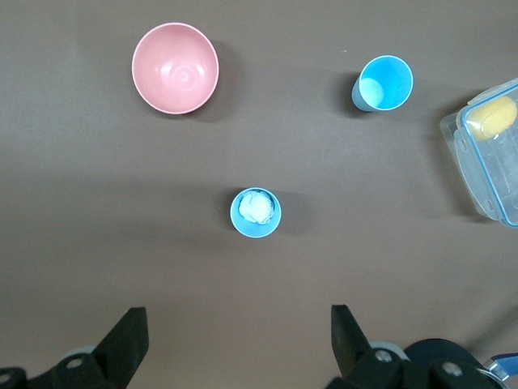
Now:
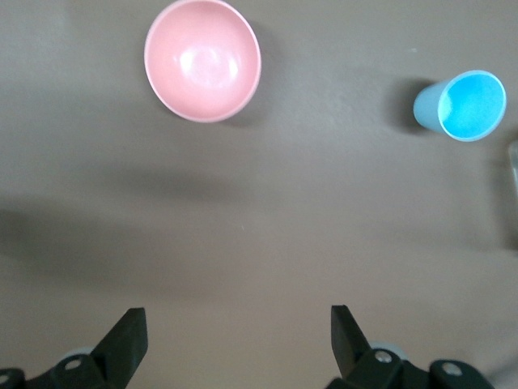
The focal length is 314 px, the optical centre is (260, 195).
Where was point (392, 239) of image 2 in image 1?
[352, 211]
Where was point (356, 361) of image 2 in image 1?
on the gripper
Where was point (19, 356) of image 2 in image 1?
[29, 341]
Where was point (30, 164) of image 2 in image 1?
[46, 165]
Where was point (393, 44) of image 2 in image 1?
[327, 48]
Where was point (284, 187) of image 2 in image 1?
[251, 170]
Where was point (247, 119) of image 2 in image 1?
[216, 116]
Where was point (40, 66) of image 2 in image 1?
[57, 87]
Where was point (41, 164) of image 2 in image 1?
[55, 163]
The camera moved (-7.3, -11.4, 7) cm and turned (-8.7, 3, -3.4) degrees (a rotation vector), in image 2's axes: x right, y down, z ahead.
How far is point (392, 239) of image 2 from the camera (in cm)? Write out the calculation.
In image 1: (352, 211)
Lens distortion: small
With the camera's turn undone = (352, 211) rotated by (8.7, -3, 3.4) degrees = (335, 168)
Disparity in y = 168 - 239 = -71 px
Pixels from centre = 168 - 195 = -27 px
Depth = (focal length * move down - pixels from centre * move ahead) / disparity = (314 * (-11.4) - (-27) * 7) / (-71) = (-3579.6 - (-189)) / (-71) = -3390.6 / (-71) = 47.8 cm
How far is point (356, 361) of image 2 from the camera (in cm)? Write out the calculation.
In image 1: it moves with the camera, so can't triangulate
Depth ≈ 11.0 cm
